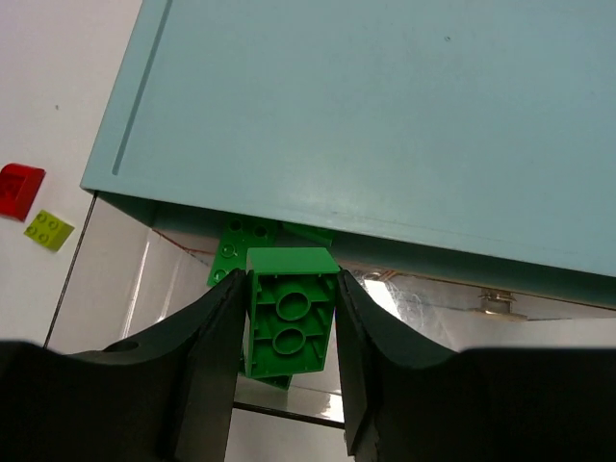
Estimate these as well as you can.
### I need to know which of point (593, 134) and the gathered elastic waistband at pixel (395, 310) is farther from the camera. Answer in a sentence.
There isn't a gathered elastic waistband in this view.

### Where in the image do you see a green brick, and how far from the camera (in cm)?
(287, 332), 13.9cm

